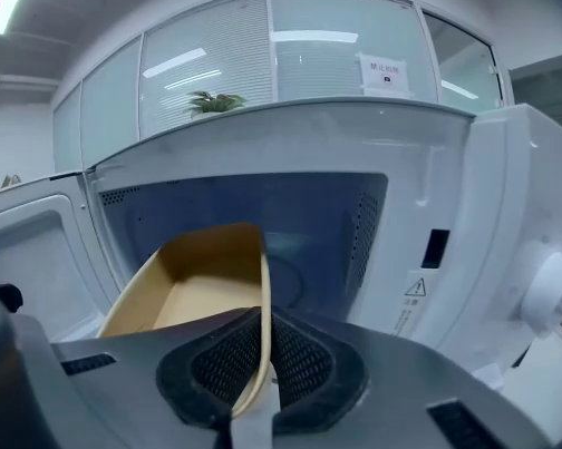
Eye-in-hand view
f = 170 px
Depth estimate for the spot at pixel (265, 299), please.
A) 5.9 cm
B) 3.4 cm
C) 10.3 cm
C
Depth estimate for the spot at pixel (396, 296), please.
A) 8.6 cm
B) 17.7 cm
A
Depth estimate for the spot at pixel (313, 337), please.
A) 4.0 cm
B) 6.9 cm
B
Depth estimate for the spot at pixel (131, 262), please.
A) 18.3 cm
B) 37.1 cm
A
Depth estimate for the spot at pixel (280, 341), please.
A) 5.0 cm
B) 8.5 cm
B
Depth estimate for the spot at pixel (268, 70), please.
A) 41.2 cm
B) 79.3 cm
B
